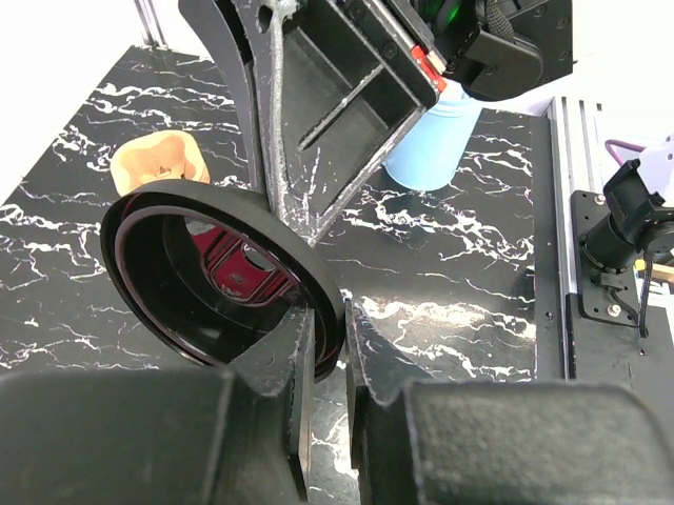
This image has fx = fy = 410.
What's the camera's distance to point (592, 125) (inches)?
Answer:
26.3 inches.
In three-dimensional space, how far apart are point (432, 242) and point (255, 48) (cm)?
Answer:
43.1 centimeters.
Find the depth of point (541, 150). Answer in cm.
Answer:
63.5 centimeters.
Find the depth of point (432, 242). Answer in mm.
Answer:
541 millimeters.
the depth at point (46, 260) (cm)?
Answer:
50.2 centimeters.
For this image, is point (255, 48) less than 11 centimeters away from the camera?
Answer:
No.
